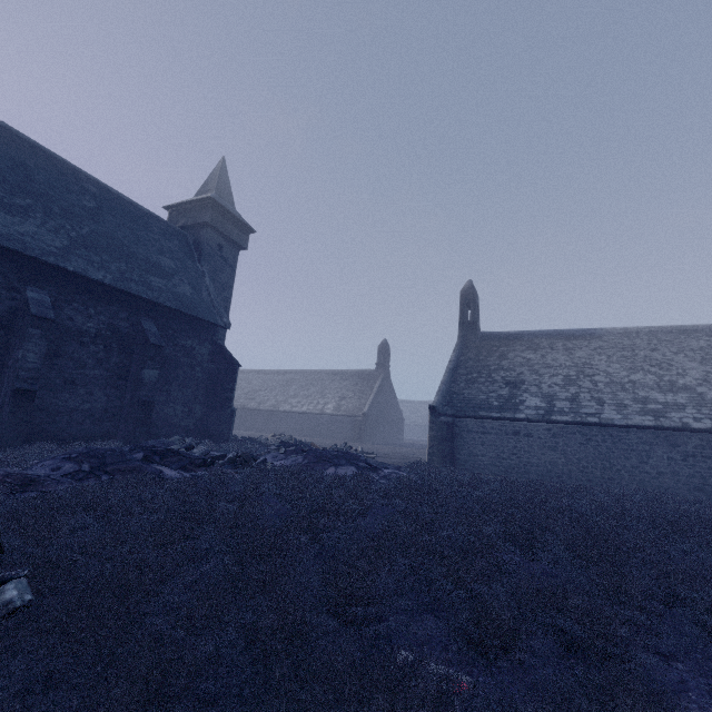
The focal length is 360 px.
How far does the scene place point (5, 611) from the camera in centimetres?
257

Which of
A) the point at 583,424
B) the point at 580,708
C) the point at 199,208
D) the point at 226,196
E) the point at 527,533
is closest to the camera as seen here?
the point at 580,708

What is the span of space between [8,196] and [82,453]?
1125 centimetres

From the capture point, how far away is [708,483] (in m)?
14.4

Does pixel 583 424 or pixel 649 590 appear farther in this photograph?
pixel 583 424

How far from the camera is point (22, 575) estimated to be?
2.97 m

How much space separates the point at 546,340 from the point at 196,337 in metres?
21.3

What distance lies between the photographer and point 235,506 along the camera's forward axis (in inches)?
267

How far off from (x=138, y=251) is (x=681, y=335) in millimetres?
30125

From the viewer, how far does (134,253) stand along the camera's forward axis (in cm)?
1786

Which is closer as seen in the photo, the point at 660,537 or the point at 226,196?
the point at 660,537

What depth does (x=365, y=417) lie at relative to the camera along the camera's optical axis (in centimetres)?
3828

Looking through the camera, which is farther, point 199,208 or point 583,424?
point 199,208

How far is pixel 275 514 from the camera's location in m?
7.31

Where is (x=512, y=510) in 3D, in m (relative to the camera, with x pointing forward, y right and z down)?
(7.48, 3.28, 3.24)

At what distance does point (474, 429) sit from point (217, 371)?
14.5 metres

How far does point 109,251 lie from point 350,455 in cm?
1444

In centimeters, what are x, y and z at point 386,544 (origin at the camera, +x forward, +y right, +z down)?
(455, 39, 241)

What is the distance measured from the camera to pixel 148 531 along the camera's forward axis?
14.8ft

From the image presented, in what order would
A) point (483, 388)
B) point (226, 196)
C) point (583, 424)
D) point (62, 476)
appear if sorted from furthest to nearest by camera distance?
1. point (226, 196)
2. point (483, 388)
3. point (583, 424)
4. point (62, 476)

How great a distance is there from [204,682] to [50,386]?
15.4 metres

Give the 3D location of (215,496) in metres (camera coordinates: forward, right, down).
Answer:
(6.55, -2.59, 2.59)

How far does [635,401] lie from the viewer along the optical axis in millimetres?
16781
